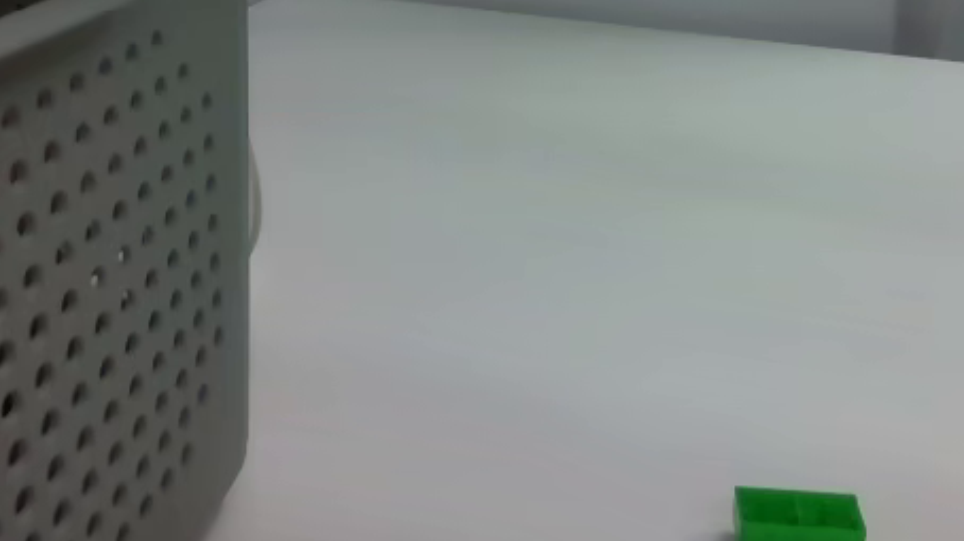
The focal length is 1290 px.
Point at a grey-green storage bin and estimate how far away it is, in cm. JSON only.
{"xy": [47, 143], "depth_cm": 23.5}
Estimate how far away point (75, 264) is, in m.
0.247
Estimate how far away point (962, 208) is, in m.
0.538
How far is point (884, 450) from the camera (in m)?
0.376
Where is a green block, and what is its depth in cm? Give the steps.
Pixel: (778, 525)
Edges: (735, 521), (864, 531)
Size in pixels = √((864 - 735)² + (531 - 521)²) = 129 px
Actual size ≈ 3.2 cm
Depth = focal length · actual size / size in pixels = 1290 · 3.2 / 129 = 32.0 cm
